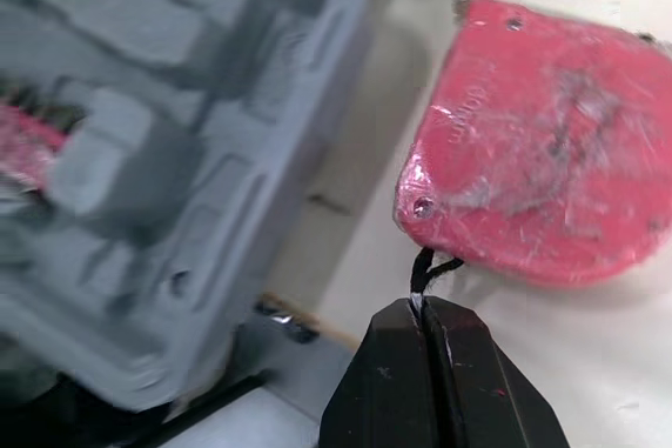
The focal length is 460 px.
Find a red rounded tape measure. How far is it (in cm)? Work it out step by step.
Position in the image: (564, 171)
Edges: (513, 275), (603, 24)
Size in the image = √((603 - 513)² + (275 - 24)²) = 267 px
Actual size ≈ 5.6 cm
Depth = focal length · actual size / size in the image = 460 · 5.6 / 267 = 9.6 cm
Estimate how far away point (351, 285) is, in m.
0.113
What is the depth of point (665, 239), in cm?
9.0
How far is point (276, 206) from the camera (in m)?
0.106
